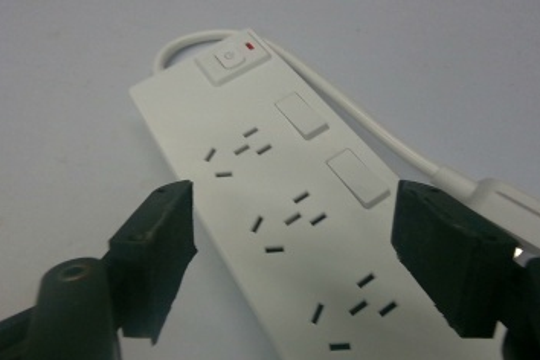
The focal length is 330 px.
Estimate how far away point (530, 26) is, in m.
0.223
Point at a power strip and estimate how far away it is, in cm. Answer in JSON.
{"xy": [296, 185], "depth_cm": 15.5}
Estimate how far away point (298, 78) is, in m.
0.186
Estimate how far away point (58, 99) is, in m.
0.228
